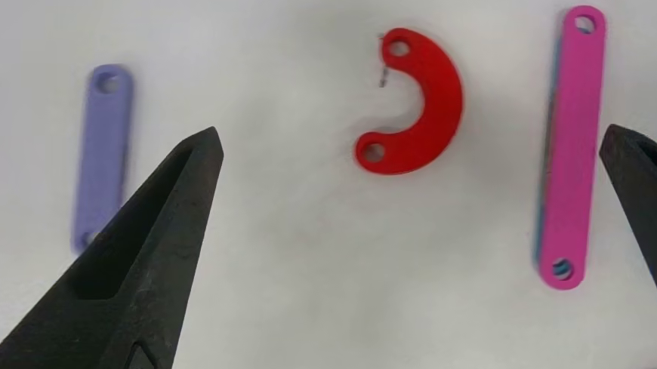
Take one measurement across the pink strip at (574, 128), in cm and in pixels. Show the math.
Physical size ≈ 13.0 cm
Edges: (559, 289), (586, 5)
Size in the image = √((586 − 559)² + (289 − 5)²) = 285 px
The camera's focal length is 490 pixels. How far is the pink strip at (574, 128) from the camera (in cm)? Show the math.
Distance = focal length × physical size ÷ size in the image = 490 × 13.0 ÷ 285 = 22.4 cm
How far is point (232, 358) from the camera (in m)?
0.21
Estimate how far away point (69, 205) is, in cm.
22.1
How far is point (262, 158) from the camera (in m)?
0.23
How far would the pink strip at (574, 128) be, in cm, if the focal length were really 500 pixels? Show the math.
Distance = focal length × physical size ÷ size in the image = 500 × 13.0 ÷ 285 = 22.8 cm
